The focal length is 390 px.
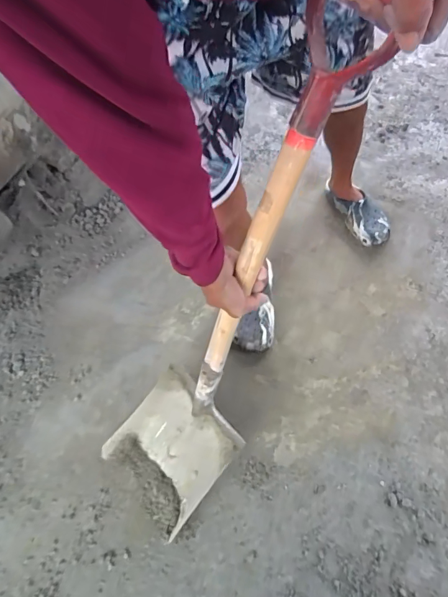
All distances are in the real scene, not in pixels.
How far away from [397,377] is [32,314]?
0.943 meters

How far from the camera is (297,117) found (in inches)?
15.08

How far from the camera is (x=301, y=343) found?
974 millimetres

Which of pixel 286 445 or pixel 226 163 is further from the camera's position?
pixel 286 445

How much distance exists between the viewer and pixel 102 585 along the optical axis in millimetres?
888

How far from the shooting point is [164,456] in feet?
3.023

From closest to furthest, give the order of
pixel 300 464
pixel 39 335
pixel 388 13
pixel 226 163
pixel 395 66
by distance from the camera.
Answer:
1. pixel 388 13
2. pixel 226 163
3. pixel 300 464
4. pixel 39 335
5. pixel 395 66

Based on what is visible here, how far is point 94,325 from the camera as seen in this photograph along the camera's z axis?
3.586ft

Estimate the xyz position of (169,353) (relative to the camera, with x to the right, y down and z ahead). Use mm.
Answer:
(-126, 130, 1021)

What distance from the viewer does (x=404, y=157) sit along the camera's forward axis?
1193 mm

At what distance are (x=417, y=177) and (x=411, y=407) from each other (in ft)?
2.335

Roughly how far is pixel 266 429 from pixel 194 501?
20.1cm

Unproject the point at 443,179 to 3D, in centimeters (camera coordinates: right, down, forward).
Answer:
(70.0, -37.9, 113.2)

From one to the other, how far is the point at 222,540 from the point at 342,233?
2.625ft

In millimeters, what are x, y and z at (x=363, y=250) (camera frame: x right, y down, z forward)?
(407, -140, 1077)

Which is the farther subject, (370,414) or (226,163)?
(370,414)

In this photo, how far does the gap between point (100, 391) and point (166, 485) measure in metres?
0.271

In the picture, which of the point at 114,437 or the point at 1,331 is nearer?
the point at 114,437

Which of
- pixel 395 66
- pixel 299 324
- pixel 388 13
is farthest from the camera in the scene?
pixel 395 66

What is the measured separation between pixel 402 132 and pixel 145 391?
3.781ft

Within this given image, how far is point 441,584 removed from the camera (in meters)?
0.801

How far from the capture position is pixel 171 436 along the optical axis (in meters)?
0.913

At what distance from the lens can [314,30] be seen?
1.143 ft
